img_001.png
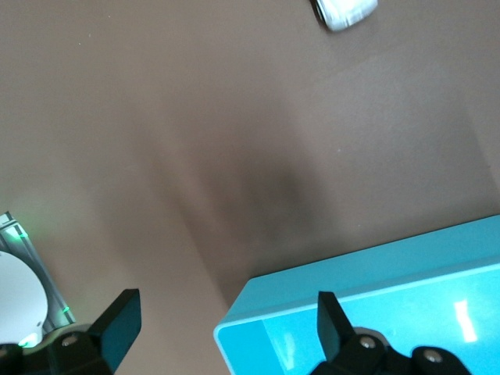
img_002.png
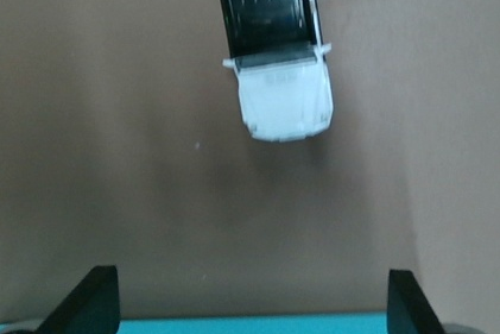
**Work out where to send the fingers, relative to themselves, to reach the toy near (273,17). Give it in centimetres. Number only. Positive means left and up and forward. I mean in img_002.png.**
(-0.5, 9.9, 7.1)

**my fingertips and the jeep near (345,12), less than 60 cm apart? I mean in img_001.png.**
Yes.

